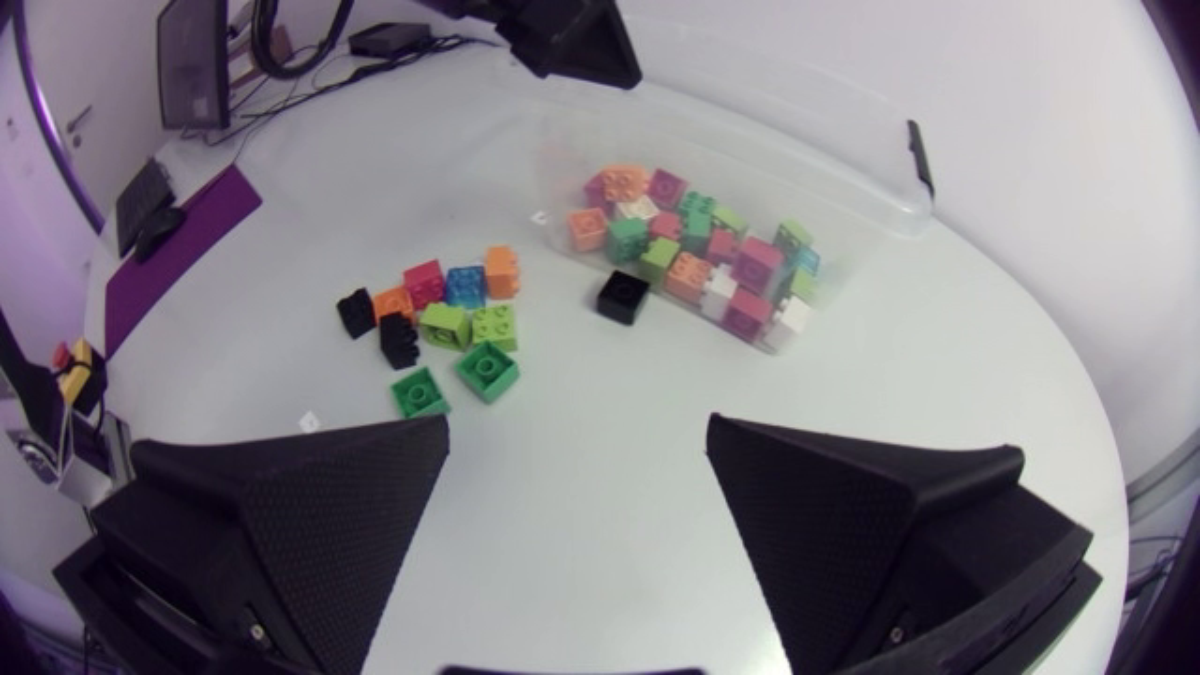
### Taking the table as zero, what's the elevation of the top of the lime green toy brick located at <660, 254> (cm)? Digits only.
6.0

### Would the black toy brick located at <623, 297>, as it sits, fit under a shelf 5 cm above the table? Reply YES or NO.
YES.

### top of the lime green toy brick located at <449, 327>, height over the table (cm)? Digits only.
3.2

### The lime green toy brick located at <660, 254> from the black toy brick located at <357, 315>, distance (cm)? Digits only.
24.9

